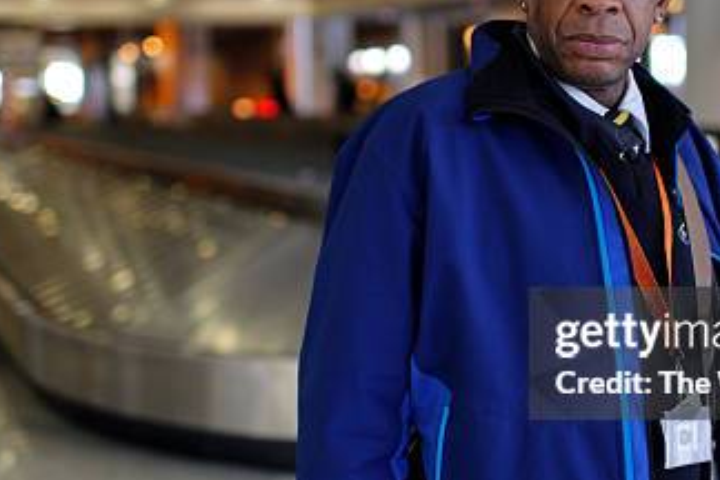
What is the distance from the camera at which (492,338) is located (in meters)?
1.50

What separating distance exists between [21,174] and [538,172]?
14.1 m

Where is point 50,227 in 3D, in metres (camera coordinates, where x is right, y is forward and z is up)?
(-2.40, 10.27, 0.10)

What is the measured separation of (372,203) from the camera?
4.92 feet

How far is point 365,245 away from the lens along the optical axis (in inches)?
58.9

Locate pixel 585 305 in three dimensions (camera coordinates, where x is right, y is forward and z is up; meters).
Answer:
(0.26, 1.52, -0.08)

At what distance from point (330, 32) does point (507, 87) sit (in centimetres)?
2917

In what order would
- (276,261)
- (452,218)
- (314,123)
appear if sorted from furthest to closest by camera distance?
(314,123) > (276,261) > (452,218)

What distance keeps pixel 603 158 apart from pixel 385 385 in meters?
0.38

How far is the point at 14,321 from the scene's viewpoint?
7425 millimetres

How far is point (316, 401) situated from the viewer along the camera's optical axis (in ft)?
5.04

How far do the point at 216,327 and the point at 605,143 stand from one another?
4744mm

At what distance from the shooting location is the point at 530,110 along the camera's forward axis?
1.48m

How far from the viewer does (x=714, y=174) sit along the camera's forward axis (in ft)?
5.92

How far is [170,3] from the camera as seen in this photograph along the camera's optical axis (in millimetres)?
28341

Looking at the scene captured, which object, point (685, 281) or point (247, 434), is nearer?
point (685, 281)

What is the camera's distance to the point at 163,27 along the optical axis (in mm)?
32681

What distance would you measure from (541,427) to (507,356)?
9cm

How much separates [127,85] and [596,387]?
108 feet

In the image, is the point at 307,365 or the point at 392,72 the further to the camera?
the point at 392,72

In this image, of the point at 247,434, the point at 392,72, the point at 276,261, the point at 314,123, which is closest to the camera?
the point at 247,434

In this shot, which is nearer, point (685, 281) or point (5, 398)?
point (685, 281)

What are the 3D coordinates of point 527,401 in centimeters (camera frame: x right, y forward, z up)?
(19, 152, -19)
